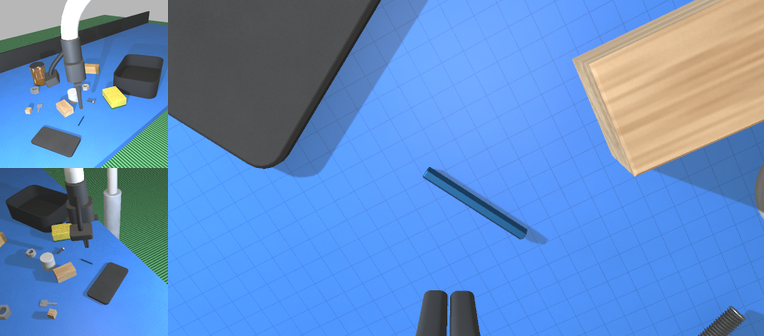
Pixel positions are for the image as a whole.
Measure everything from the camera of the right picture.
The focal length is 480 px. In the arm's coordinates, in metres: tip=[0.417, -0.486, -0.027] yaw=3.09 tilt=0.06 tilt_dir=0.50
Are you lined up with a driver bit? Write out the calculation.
Driver bit: at (474, 203)
Spot straight below the gripper: (459, 214)
Gap right in the image ≈ 0.006 m
Gap up in the image ≈ 0.007 m
Image right, in the arm's axes = (cos(yaw), sin(yaw)) = (cos(3.09), sin(3.09)) = (-0.999, 0.052)
Image up, in the arm's axes = (-sin(yaw), cos(yaw)) = (-0.052, -0.999)
Move = gap right · image right + gap up · image up = 0.006 · (-0.999, 0.052) + 0.007 · (-0.052, -0.999) = (-0.006, -0.007) m
Goal = tip + move = (0.417, -0.486) + (-0.006, -0.007) = (0.411, -0.493) m
Distance to move = √((-0.006)² + (-0.007)²) = 0.009 m
Lined up (within 0.02 m)? 0.009 < 0.02, so yes
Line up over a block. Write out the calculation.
Block: at (679, 81)
Spot straight below the gripper: (459, 214)
Gap right in the image ≈ 0.069 m
Gap up in the image ≈ 0.061 m
Image right, in the arm's axes = (cos(yaw), sin(yaw)) = (cos(3.09), sin(3.09)) = (-0.999, 0.052)
Image up, in the arm's axes = (-sin(yaw), cos(yaw)) = (-0.052, -0.999)
Move = gap right · image right + gap up · image up = 0.069 · (-0.999, 0.052) + 0.061 · (-0.052, -0.999) = (-0.072, -0.057) m
Goal = tip + move = (0.417, -0.486) + (-0.072, -0.057) = (0.345, -0.543) m
Distance to move = √((-0.072)² + (-0.057)²) = 0.092 m
Lined up before moving (within 0.02 m)? 0.092 ≥ 0.02, so no
